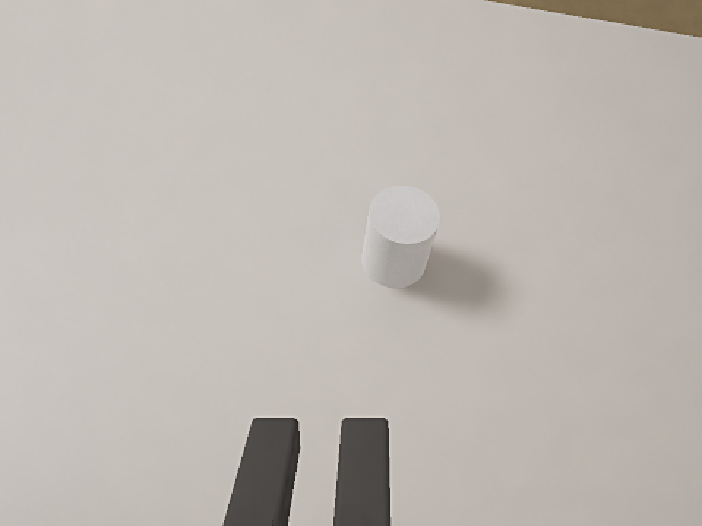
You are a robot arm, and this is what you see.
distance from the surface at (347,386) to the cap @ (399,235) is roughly 5.5 centimetres
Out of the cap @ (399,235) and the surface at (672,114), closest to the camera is the cap @ (399,235).
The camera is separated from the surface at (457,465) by 22.5 centimetres.
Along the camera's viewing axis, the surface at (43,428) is 22.3 centimetres out.
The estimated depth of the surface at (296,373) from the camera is 23.8 centimetres.
